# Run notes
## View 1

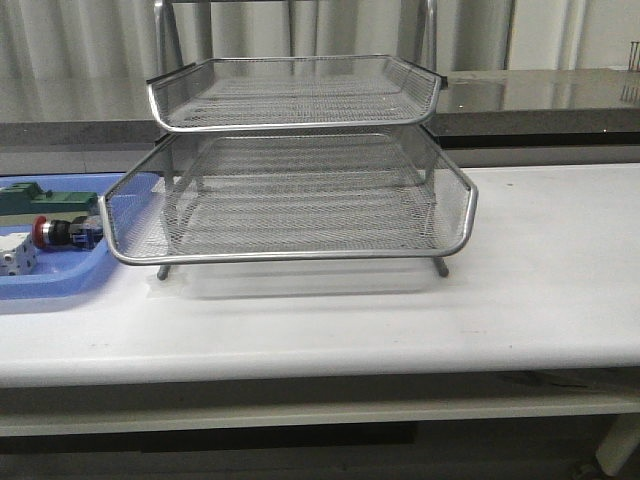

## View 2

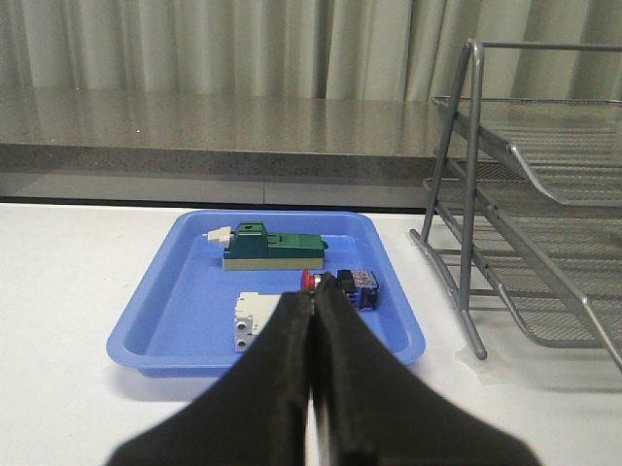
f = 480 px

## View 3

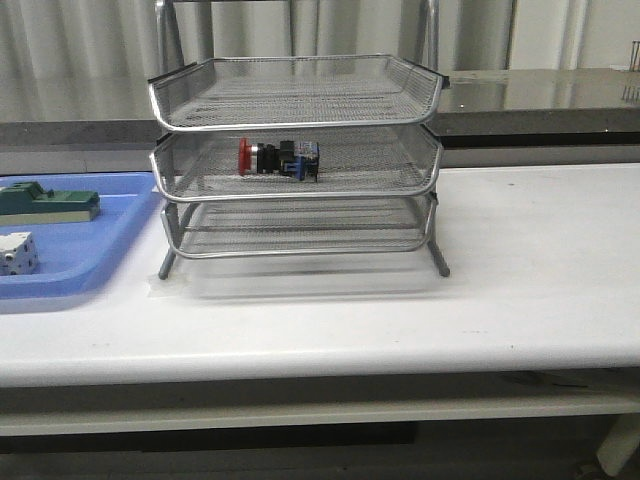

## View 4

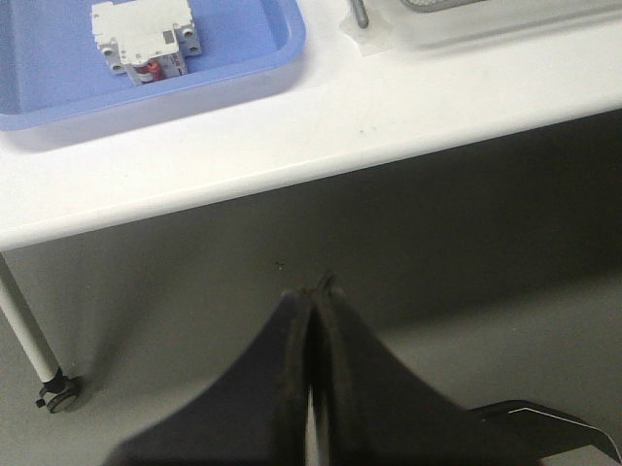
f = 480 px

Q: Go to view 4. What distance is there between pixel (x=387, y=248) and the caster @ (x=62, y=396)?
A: approximately 729 millimetres
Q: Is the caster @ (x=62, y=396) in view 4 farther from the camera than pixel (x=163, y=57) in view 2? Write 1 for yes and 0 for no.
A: 0
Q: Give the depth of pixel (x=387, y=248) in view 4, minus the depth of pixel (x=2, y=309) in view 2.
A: 575 millimetres
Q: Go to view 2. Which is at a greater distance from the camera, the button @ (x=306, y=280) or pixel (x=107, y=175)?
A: pixel (x=107, y=175)
